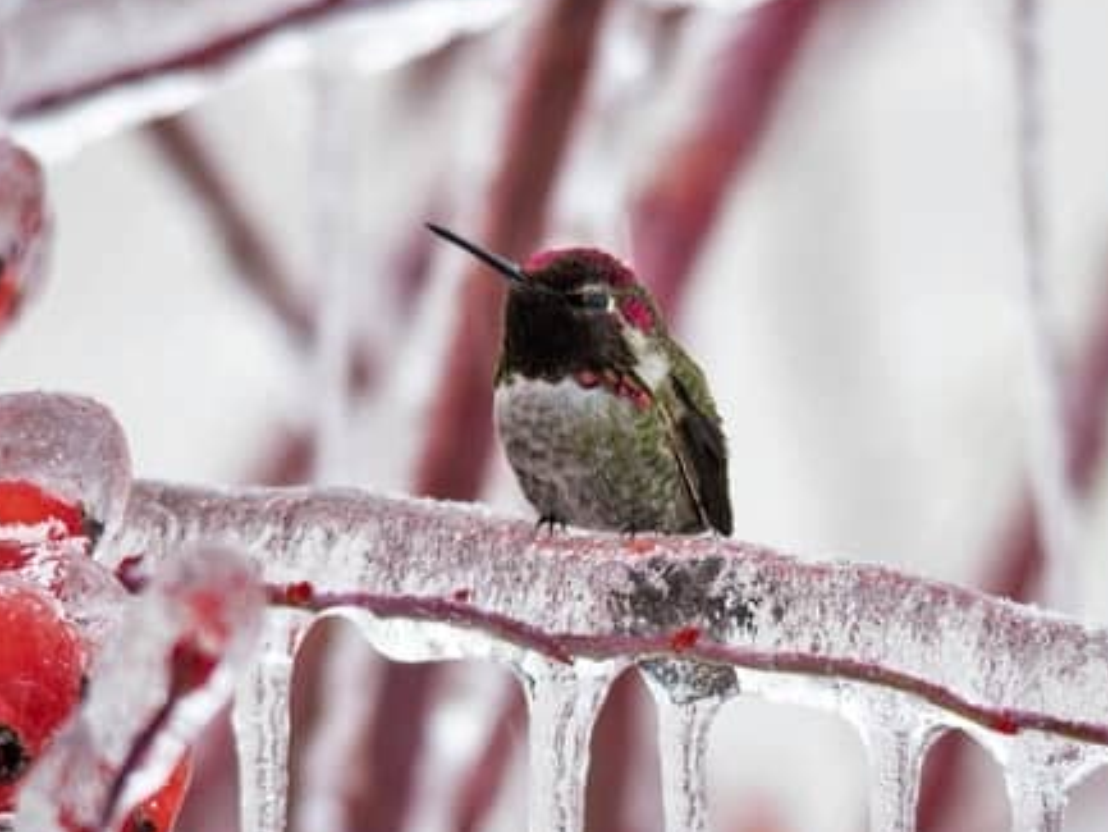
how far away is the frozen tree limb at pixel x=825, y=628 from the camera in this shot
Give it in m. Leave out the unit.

0.378

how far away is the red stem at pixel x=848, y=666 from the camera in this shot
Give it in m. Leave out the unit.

0.380

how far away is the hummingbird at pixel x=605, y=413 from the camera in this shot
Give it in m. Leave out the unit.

0.513

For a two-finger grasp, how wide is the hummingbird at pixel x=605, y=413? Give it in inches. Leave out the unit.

1.6

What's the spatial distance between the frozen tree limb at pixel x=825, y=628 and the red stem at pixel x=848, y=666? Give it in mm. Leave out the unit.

7

